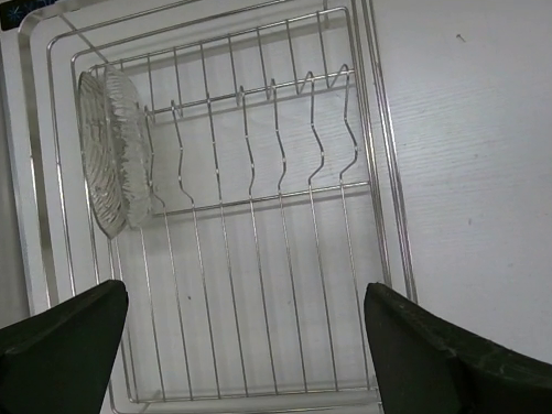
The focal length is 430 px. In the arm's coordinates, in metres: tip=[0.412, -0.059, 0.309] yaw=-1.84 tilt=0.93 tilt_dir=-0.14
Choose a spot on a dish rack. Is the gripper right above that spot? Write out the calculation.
Dish rack: pixel (242, 359)
Going straight down, the gripper lands at: (308, 269)
Offset right in the picture ≈ -0.070 m
Offset up in the picture ≈ -0.094 m
Picture right, in the arm's axes = (cos(yaw), sin(yaw)) = (cos(-1.84), sin(-1.84)) = (-0.266, -0.964)
Picture up, in the arm's axes = (-sin(yaw), cos(yaw)) = (0.964, -0.266)
Move = offset right · picture right + offset up · picture up = -0.070 · (-0.266, -0.964) + (-0.094) · (0.964, -0.266) = (-0.072, 0.092) m
Target = tip + move = (0.412, -0.059) + (-0.072, 0.092) = (0.340, 0.033) m
Length of the move = √((-0.072)² + 0.092²) = 0.117 m
Lined up (within 0.02 m)? 0.117 ≥ 0.02, so no
